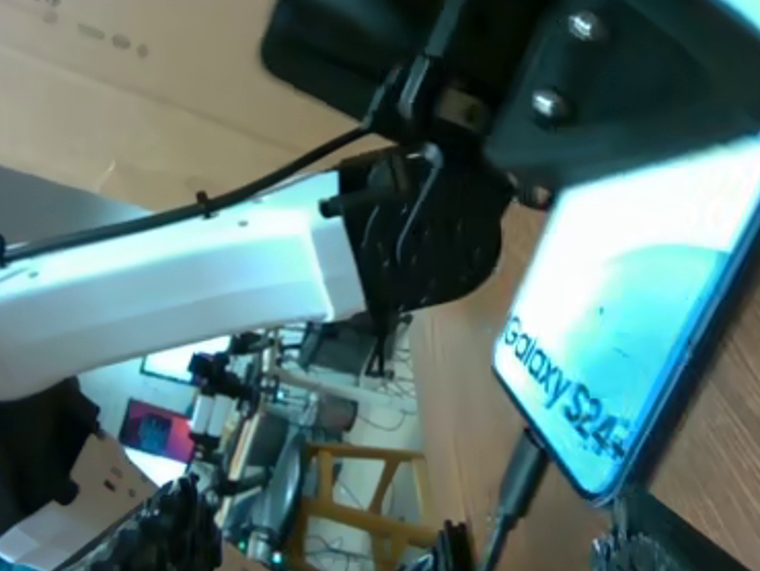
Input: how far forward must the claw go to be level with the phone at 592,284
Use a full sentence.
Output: For the fingertips to be even with the phone at 592,284, the arm must advance 2.6 inches.
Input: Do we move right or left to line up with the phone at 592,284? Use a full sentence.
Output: With the gripper as reference, the phone at 592,284 sits to the right.
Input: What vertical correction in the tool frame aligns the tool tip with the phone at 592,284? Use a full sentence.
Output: In the gripper's frame, the phone at 592,284's up/down displacement from the approach line is 0.2 inches up.
